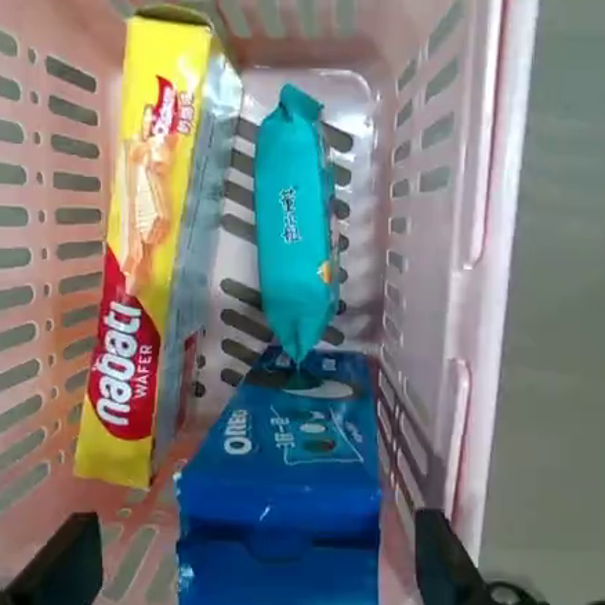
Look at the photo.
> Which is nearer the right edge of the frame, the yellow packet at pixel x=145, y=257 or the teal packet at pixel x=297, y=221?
the teal packet
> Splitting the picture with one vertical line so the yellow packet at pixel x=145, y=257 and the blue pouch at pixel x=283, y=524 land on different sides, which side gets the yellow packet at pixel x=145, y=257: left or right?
left
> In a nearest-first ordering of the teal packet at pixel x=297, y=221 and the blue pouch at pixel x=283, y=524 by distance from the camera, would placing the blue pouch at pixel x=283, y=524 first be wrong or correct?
correct
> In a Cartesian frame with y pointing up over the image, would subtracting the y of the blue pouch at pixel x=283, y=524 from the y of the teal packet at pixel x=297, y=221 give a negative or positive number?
positive
